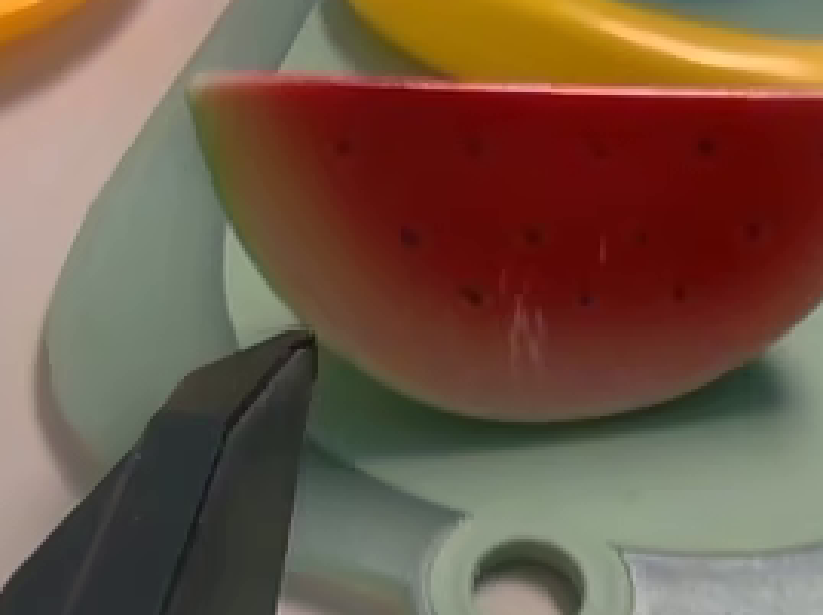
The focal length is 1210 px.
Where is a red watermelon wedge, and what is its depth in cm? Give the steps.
Position in the image: (527, 252)
Opposite edges: (555, 418), (564, 88)
Size in pixels = √((564 − 555)² + (418 − 88)²) = 330 px
True size ≈ 5.7 cm
Distance = focal length × true size ÷ size in pixels = 1210 × 5.7 ÷ 330 = 20.9 cm
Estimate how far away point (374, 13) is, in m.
0.308
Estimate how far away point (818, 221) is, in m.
0.207
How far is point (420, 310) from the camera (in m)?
0.196
